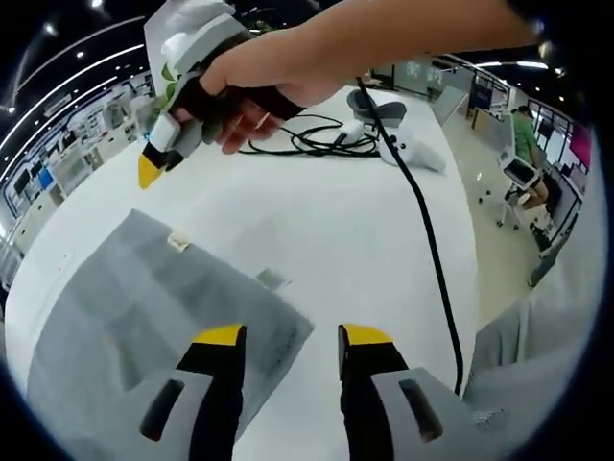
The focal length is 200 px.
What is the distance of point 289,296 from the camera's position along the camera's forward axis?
171 mm

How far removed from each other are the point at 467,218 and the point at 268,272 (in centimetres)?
29.0

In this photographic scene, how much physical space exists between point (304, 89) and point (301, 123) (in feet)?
1.30

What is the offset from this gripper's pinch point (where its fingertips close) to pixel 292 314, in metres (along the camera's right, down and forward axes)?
(-0.004, 0.016, 0.035)

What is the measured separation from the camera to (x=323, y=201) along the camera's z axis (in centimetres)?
25.5

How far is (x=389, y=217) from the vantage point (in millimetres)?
232

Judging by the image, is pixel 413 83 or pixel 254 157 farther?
pixel 413 83

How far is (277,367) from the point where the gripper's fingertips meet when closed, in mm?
52

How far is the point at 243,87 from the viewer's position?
12.8 cm

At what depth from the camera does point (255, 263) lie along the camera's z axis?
0.641 ft

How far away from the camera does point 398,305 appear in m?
0.16

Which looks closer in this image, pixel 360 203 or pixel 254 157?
pixel 360 203

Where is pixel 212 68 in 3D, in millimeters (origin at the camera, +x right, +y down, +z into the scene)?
(-60, -113, 96)

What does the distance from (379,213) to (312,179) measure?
111 mm

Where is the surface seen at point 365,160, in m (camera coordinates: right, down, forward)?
(0.115, -0.128, 0.329)

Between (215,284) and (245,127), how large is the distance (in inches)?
5.89

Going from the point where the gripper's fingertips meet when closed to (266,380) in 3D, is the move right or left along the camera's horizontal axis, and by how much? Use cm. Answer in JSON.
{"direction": "left", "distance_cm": 2.2}

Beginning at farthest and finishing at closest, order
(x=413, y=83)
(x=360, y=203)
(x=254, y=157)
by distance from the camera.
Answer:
(x=413, y=83)
(x=254, y=157)
(x=360, y=203)

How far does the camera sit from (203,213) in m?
0.25

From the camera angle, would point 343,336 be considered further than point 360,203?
No

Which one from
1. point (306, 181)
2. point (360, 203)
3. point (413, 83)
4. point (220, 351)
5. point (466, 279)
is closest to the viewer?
point (220, 351)

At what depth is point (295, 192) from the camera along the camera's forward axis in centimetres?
27.0

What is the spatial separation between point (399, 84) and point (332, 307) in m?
6.68

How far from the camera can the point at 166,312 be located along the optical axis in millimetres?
156

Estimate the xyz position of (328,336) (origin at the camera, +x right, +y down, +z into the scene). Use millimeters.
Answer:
(23, 81, 145)

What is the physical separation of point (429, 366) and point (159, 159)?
0.29 metres

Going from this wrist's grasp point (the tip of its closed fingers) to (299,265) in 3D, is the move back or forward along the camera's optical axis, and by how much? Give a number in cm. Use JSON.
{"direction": "forward", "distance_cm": 6.8}
